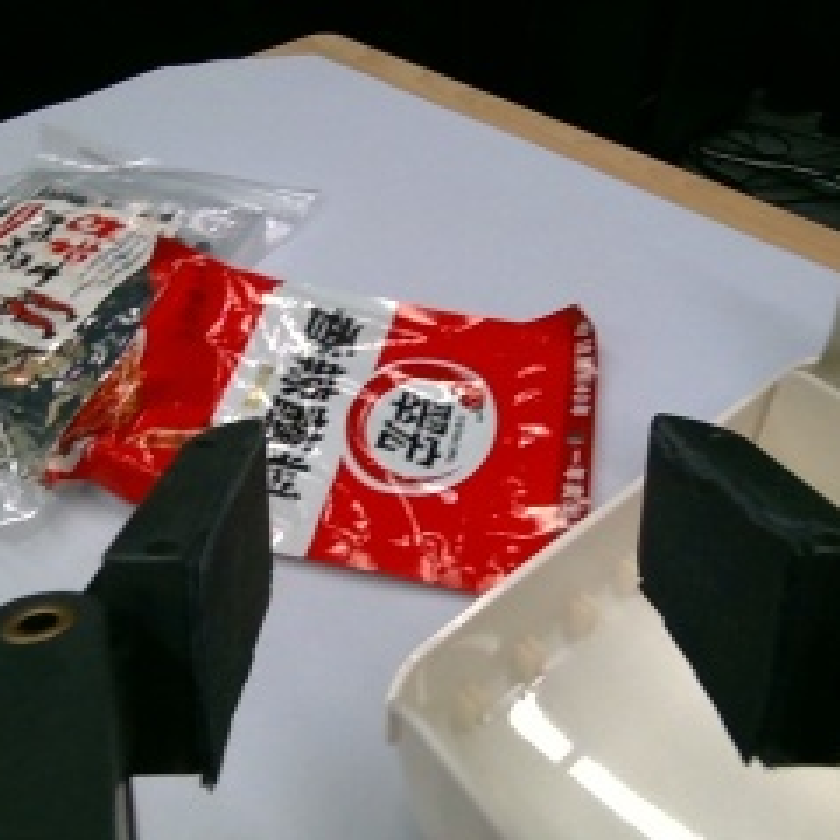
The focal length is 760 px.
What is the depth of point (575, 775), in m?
0.227
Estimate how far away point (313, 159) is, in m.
0.506
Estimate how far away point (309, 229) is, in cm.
44.4
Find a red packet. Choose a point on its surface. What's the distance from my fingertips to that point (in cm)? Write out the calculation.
Where the fingertips would meet: at (454, 465), depth: about 11.2 cm
Red packet: at (425, 404), depth: about 34.1 cm
Forward = object depth - fingertip depth = 34.1 - 11.2 = 22.9 cm
Right of the fingertips: about 0.5 cm
Down from the fingertips: about -1.4 cm
Total distance = sqrt(forward^2 + right^2 + down^2) = sqrt(22.9^2 + 0.5^2 + (-1.4)^2) = 22.9 cm
